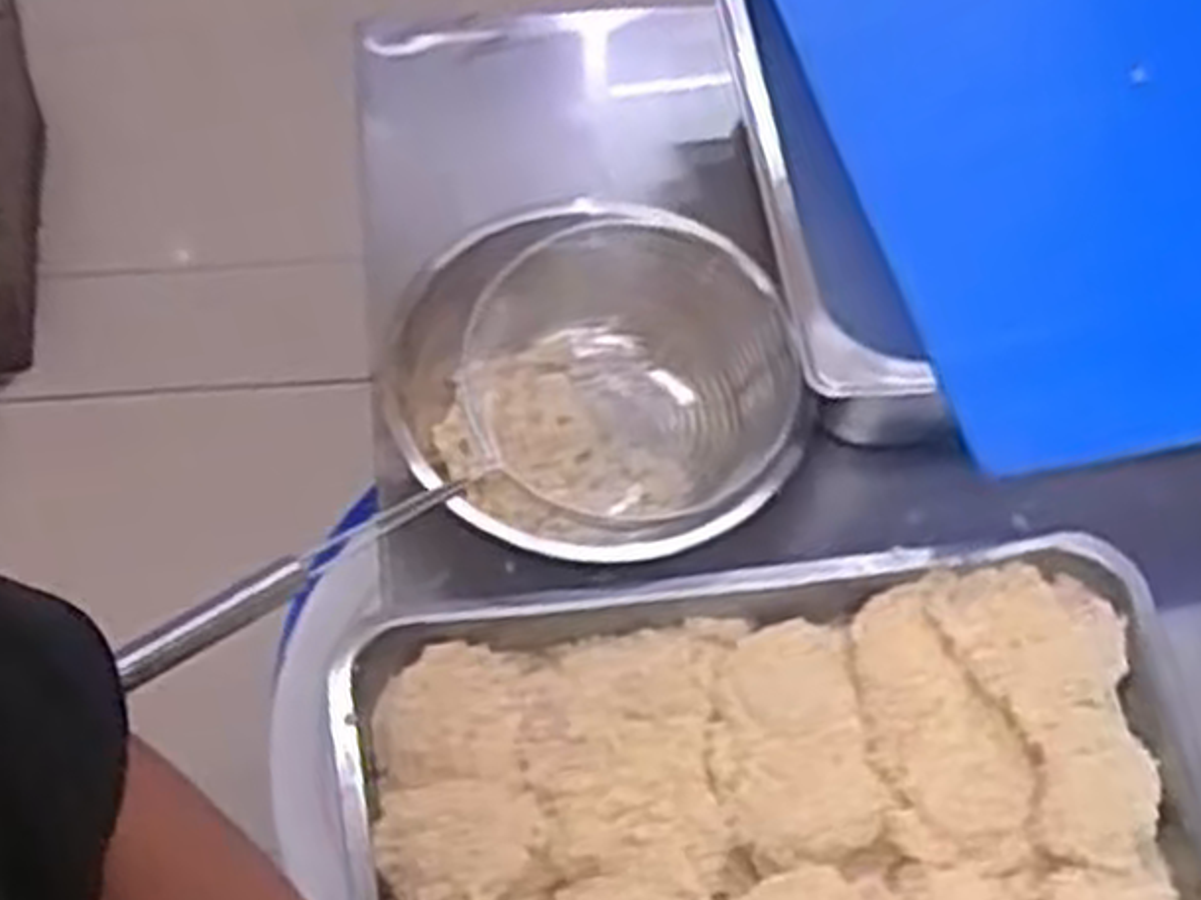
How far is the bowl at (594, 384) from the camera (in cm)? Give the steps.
Edges: (383, 381), (806, 384)
Physical size ~ 21.7 cm
Size in the image = sqrt((806 - 383)**2 + (384 - 381)**2) = 423 px
Focal length ~ 1580 px
Depth = focal length * physical size / size in the image = 1580 * 21.7 / 423 = 81.1 cm
